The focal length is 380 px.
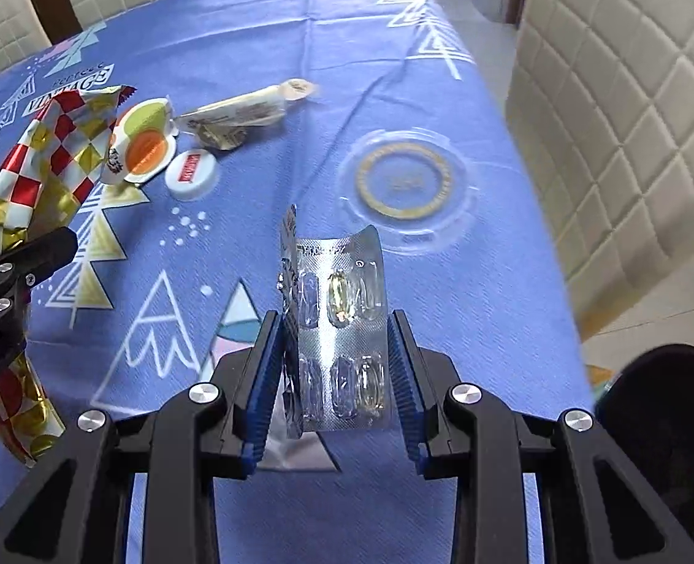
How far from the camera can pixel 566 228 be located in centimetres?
43.9

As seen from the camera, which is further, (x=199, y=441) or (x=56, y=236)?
(x=56, y=236)

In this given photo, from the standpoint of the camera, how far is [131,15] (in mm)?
413

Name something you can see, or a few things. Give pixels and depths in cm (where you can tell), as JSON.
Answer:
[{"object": "white cap", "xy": [193, 173], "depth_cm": 23.6}, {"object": "crumpled sachet", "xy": [244, 114], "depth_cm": 22.6}, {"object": "silver pill blister pack", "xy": [339, 307], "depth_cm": 13.9}, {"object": "black bin", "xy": [673, 430]}, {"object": "clear plastic lid", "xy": [406, 184]}]

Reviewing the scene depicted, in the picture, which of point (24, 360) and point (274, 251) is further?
point (274, 251)

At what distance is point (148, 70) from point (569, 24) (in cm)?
49.2

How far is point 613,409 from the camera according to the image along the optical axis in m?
0.233

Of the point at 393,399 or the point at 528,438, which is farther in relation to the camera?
the point at 393,399

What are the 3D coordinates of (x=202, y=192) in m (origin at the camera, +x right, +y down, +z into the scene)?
(-0.098, -0.059, 0.238)

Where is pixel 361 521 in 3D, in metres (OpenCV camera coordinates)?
(0.008, 0.117, 0.157)

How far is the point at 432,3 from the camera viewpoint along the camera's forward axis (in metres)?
0.332

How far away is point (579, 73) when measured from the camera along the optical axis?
0.332 m

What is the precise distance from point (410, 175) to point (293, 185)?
0.247 feet

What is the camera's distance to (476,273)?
20.3cm

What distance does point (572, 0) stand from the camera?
287 mm

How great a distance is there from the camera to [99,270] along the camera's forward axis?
0.227 m

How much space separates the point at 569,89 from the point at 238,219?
1.355 feet

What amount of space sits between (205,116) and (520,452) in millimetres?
243
